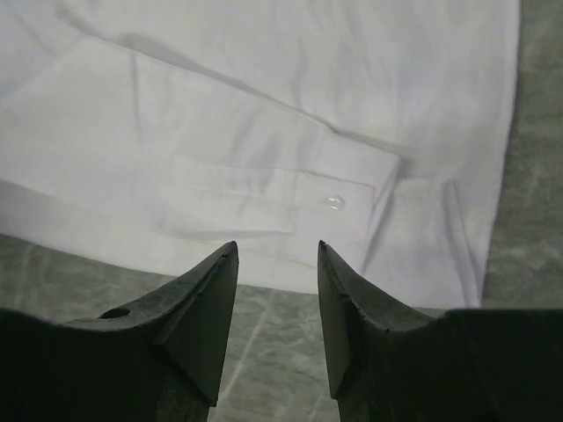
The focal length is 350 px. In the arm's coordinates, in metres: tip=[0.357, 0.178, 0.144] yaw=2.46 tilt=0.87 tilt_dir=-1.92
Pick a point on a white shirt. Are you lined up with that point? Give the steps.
White shirt: at (171, 127)
Where the gripper would land, going straight down: (344, 222)
Offset right in the image ≈ -0.159 m
Offset up in the image ≈ 0.082 m
Image right, in the arm's axes = (cos(yaw), sin(yaw)) = (cos(2.46), sin(2.46)) = (-0.777, 0.630)
Image up, in the arm's axes = (-sin(yaw), cos(yaw)) = (-0.630, -0.777)
Move = offset right * image right + offset up * image up = -0.159 * (-0.777, 0.630) + 0.082 * (-0.630, -0.777) = (0.072, -0.164) m
Target = tip + move = (0.357, 0.178) + (0.072, -0.164) = (0.429, 0.014) m
Distance to move = sqrt(0.072^2 + (-0.164)^2) = 0.179 m
Lined up (within 0.02 m)? 0.179 >= 0.02, so no
